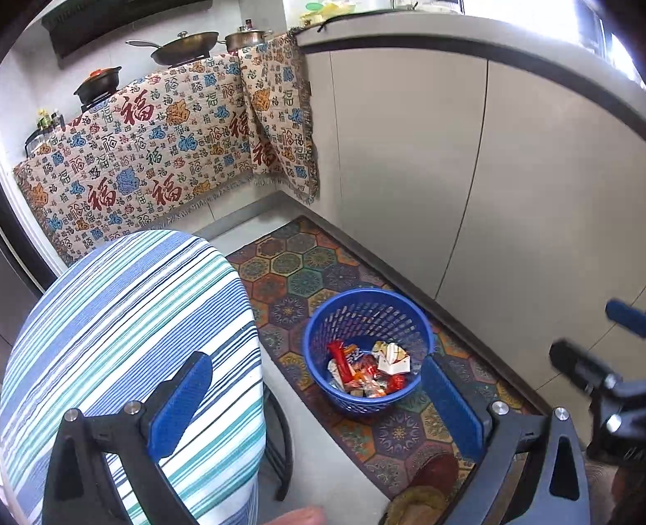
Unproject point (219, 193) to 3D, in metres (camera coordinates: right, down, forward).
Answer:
(-0.451, -0.308, 1.018)

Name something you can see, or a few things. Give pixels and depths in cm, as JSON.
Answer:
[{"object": "wrappers", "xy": [368, 371], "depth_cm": 60.9}]

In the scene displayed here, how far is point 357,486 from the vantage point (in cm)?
47.0

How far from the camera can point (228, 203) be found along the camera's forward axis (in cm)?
108.1

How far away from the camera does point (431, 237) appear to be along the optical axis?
61.3cm

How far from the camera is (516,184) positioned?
35.2 cm

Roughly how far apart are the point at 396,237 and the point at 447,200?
0.761 ft

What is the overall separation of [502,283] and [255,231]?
1031 millimetres

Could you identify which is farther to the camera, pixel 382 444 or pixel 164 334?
pixel 382 444

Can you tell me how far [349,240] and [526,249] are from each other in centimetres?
67.7

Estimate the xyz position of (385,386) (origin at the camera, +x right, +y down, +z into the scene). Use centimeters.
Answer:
(16.3, 31.2, 57.8)

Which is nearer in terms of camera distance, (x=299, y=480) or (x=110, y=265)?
(x=110, y=265)

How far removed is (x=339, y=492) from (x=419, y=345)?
17.87 inches

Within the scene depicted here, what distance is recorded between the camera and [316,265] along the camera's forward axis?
986mm

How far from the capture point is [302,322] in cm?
80.3

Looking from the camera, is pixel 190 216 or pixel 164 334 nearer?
pixel 164 334

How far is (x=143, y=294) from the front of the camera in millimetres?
304

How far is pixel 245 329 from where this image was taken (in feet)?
0.84
